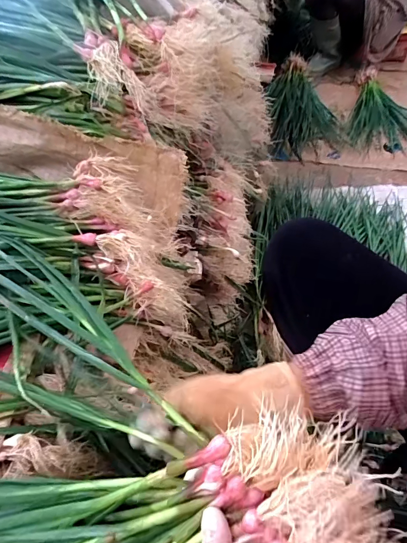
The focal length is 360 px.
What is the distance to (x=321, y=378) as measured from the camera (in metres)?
0.35

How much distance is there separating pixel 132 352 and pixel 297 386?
25.2 cm

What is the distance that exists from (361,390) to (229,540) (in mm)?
164

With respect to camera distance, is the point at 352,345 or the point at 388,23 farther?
the point at 388,23

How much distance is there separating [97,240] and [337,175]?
0.96 m

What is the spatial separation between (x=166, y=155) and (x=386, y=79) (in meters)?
1.40

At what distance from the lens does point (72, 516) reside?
311 mm

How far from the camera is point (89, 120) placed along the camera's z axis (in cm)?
53.3

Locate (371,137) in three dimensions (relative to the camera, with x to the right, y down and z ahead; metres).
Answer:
(0.636, -0.505, 1.265)

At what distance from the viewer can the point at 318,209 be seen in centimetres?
105.6

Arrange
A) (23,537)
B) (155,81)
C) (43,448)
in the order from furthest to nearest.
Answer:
(155,81), (43,448), (23,537)

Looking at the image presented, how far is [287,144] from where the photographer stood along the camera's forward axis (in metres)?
1.31

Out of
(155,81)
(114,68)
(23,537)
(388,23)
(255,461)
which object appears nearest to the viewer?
(255,461)

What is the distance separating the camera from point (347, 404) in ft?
1.15

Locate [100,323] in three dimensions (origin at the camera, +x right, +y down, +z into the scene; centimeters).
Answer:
(-10.3, 5.2, 39.6)

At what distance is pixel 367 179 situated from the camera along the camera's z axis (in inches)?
45.73

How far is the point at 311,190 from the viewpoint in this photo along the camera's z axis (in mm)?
1140

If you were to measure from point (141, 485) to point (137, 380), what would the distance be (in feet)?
0.29

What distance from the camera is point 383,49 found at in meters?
1.43

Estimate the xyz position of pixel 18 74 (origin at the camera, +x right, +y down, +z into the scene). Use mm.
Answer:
(-260, -284, 541)

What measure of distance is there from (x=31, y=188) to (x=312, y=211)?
782mm

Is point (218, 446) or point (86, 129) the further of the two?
point (86, 129)

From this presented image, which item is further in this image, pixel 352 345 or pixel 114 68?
pixel 114 68
